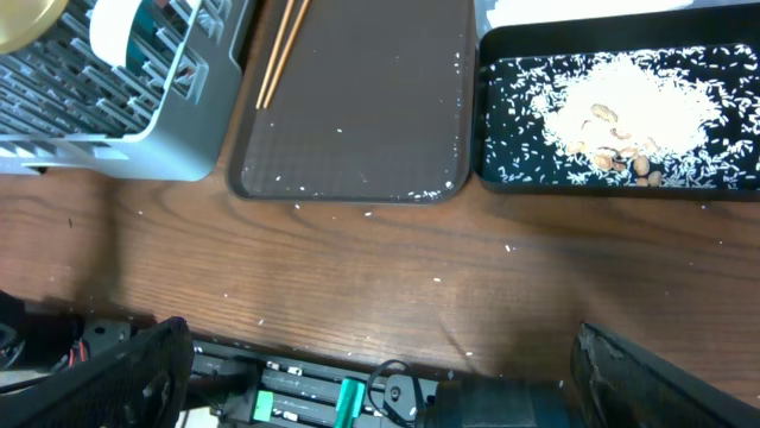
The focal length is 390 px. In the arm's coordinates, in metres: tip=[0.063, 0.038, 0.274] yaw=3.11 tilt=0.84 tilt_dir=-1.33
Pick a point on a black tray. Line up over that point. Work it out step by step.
Black tray: at (358, 137)
Going straight down, the gripper lands at: (467, 359)
Offset right in the picture ≈ -0.109 m
Offset up in the picture ≈ 0.246 m
Picture right, in the arm's axes = (cos(yaw), sin(yaw)) = (cos(3.11), sin(3.11)) = (-1.000, 0.032)
Picture up, in the arm's axes = (-sin(yaw), cos(yaw)) = (-0.032, -1.000)
Move = offset right × picture right + offset up × picture up = -0.109 × (-1.000, 0.032) + 0.246 × (-0.032, -1.000) = (0.101, -0.249) m
Goal = tip + move = (0.063, 0.038) + (0.101, -0.249) = (0.164, -0.211) m
Distance to move = √(0.101² + (-0.249)²) = 0.269 m
Lined up to begin with (within 0.02 m)? 0.269 ≥ 0.02, so no
